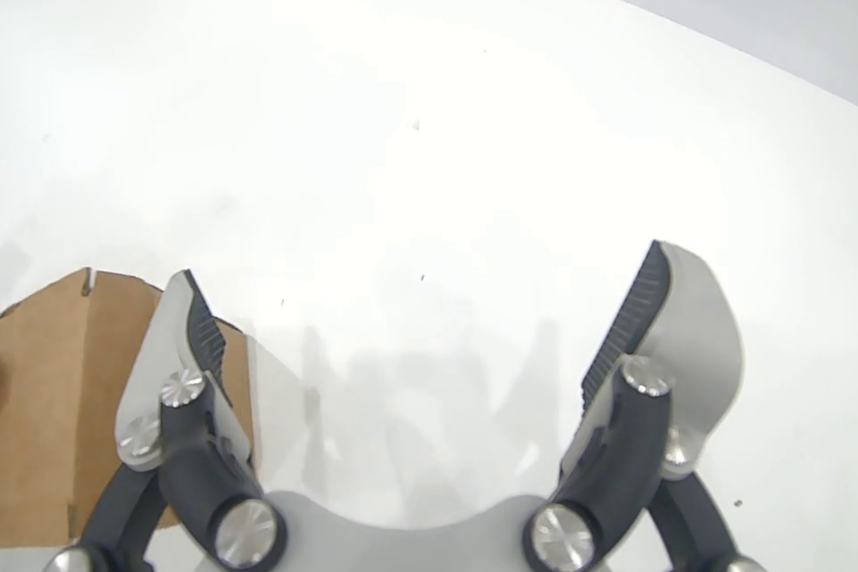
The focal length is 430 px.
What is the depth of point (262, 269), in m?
0.246
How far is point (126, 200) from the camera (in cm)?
27.5
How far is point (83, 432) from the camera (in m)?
0.127
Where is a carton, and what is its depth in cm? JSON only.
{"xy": [47, 402], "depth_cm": 13.0}
